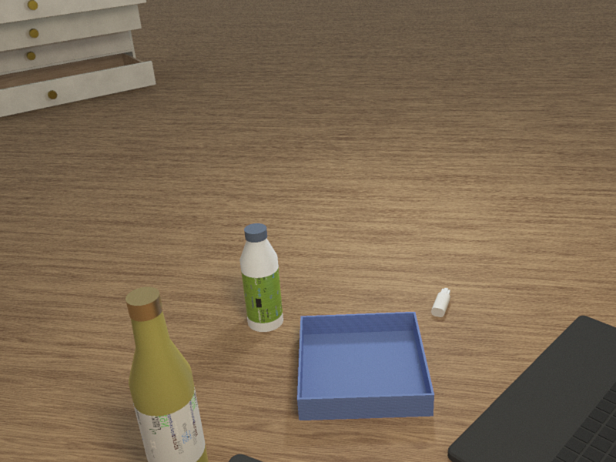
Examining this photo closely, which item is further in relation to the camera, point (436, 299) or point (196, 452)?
point (436, 299)

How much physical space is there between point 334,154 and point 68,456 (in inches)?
36.78

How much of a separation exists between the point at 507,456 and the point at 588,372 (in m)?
0.18

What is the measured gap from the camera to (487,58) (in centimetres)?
217.4

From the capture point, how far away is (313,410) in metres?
0.73

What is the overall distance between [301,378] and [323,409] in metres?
0.06

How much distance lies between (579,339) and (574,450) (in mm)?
194

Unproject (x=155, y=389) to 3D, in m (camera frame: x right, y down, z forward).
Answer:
(-0.141, 0.146, 0.583)

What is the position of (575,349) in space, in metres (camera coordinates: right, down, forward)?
(0.339, 0.150, 0.800)

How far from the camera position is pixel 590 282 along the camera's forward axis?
3.116 ft

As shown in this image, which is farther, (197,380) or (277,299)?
(277,299)

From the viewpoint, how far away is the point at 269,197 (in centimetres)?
128.1

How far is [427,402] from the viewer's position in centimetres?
72.0

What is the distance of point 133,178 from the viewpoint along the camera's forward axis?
1412 millimetres

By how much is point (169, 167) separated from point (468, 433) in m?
0.98

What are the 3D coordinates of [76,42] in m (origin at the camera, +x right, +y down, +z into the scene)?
(-0.759, -0.618, 2.073)

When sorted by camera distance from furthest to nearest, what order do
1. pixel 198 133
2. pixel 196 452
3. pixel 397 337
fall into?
pixel 198 133 > pixel 397 337 > pixel 196 452

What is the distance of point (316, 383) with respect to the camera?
0.79 meters

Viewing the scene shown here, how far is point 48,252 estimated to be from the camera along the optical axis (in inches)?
44.56

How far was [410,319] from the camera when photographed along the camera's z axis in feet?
2.82

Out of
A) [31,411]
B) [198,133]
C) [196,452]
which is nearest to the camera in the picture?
[196,452]

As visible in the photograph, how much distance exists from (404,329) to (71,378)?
1.467 feet
